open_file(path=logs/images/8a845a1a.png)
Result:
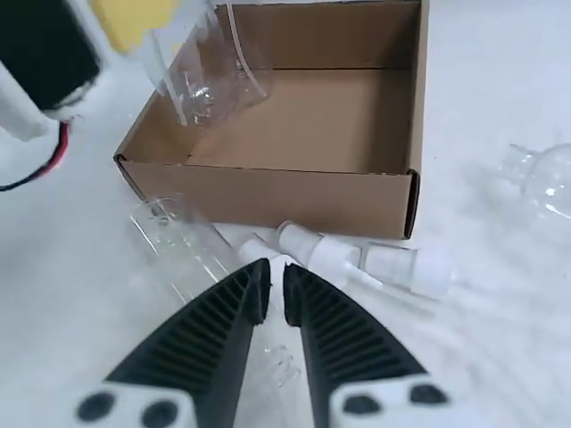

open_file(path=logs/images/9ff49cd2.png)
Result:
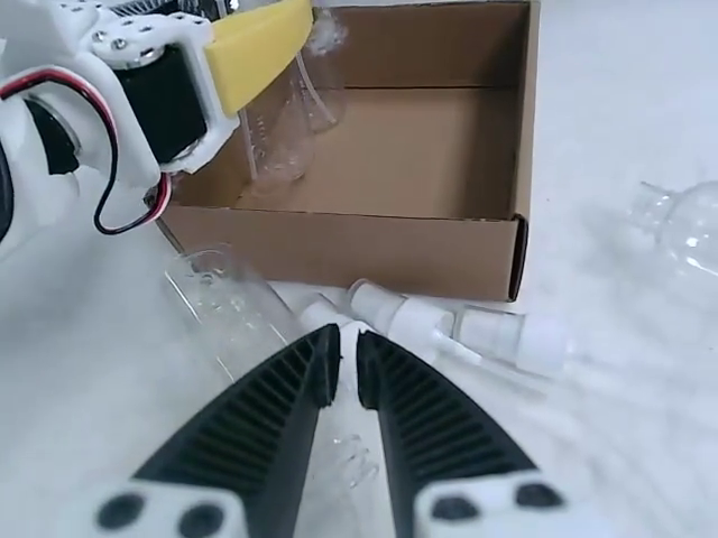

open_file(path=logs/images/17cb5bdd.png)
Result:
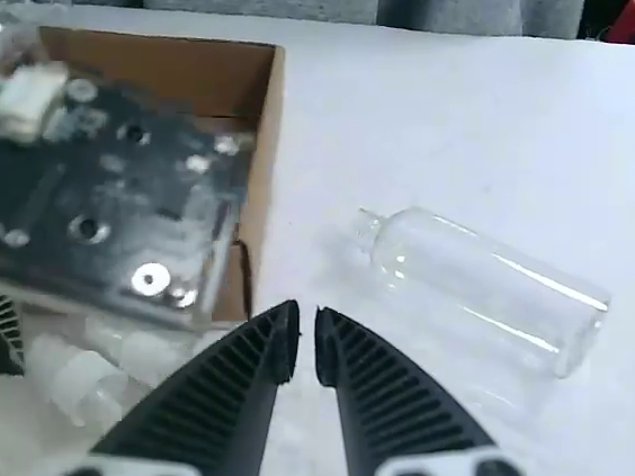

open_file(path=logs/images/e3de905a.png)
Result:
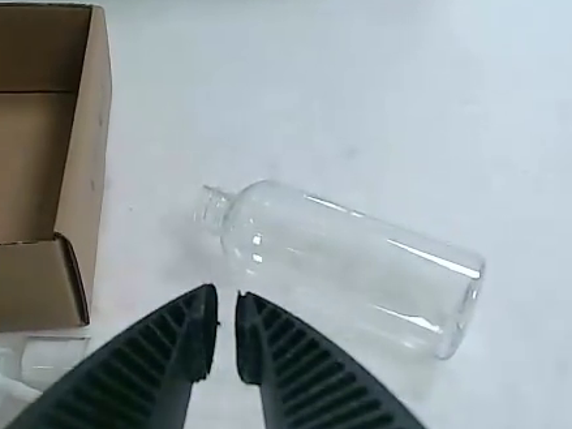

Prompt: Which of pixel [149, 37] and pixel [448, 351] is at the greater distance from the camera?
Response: pixel [149, 37]

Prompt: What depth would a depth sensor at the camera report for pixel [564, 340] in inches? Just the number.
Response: 11.3

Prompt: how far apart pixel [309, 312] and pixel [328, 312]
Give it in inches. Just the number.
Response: 0.4

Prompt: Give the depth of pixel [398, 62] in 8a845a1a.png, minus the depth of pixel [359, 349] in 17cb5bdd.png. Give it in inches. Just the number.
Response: 9.7

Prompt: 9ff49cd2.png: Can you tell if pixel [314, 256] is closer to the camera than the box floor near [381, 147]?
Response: Yes

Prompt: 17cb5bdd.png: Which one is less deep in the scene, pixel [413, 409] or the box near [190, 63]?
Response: pixel [413, 409]

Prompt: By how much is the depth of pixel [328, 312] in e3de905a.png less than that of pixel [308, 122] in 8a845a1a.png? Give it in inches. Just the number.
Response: 2.5

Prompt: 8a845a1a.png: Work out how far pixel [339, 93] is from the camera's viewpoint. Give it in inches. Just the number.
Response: 14.3

